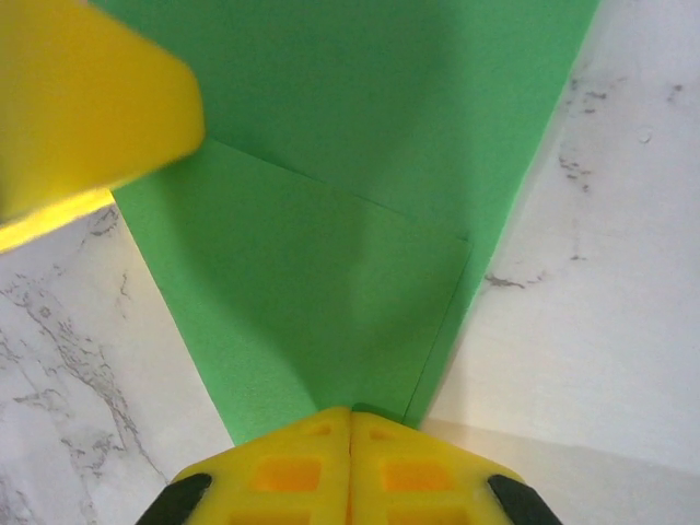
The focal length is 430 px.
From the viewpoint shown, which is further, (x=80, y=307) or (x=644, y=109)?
(x=80, y=307)

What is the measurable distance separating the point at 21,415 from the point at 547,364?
0.176 meters

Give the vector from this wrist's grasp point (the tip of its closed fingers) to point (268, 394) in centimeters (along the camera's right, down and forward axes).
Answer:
(-2.0, -0.6, 0.9)

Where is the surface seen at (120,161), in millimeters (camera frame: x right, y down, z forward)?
(-37, -17, 69)

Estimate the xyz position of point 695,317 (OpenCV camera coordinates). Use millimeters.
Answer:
(53, 8, 65)

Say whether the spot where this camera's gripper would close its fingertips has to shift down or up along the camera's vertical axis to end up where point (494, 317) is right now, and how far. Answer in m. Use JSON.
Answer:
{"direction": "up", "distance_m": 0.027}

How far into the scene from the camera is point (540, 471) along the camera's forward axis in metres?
0.078

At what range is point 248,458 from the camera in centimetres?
6.9

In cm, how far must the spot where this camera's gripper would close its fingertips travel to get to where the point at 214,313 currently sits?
4.4

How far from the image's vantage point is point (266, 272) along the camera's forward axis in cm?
9.7

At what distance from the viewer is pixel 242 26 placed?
3.66 inches

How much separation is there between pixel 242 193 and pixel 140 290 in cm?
4.7

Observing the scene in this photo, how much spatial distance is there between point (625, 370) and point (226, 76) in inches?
3.85

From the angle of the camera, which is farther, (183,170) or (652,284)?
(183,170)

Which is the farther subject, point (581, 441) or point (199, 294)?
point (199, 294)

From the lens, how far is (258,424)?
0.105 m

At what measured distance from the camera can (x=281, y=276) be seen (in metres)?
0.095

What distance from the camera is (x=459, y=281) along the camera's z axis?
79 mm

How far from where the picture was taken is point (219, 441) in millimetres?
112

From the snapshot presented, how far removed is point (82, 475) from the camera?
5.56 inches

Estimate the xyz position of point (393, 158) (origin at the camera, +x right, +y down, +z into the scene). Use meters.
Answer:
(0.008, -0.020, 0.081)

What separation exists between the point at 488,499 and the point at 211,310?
75 mm

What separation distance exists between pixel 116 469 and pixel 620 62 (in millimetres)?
163

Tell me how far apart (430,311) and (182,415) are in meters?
0.078

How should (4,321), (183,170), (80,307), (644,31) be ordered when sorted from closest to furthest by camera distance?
(644,31) → (183,170) → (80,307) → (4,321)

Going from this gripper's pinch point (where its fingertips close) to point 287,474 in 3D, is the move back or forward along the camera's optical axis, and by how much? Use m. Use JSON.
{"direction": "back", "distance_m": 0.022}

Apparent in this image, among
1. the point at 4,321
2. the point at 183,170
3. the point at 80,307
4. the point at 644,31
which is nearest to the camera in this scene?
the point at 644,31
